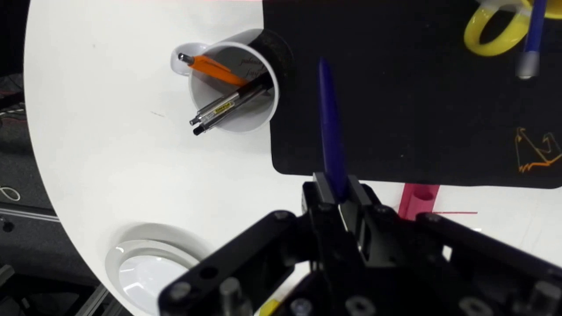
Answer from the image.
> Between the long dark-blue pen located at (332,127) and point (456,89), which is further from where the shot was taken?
Point (456,89), by depth.
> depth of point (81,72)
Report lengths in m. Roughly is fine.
Around 0.41 metres.
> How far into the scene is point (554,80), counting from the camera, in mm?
I'd say 316 millimetres.
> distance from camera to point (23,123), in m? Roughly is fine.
Approximately 1.44 metres.
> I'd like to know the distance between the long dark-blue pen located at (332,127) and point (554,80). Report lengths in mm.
Straight line: 297 millimetres.
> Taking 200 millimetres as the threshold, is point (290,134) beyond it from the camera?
yes
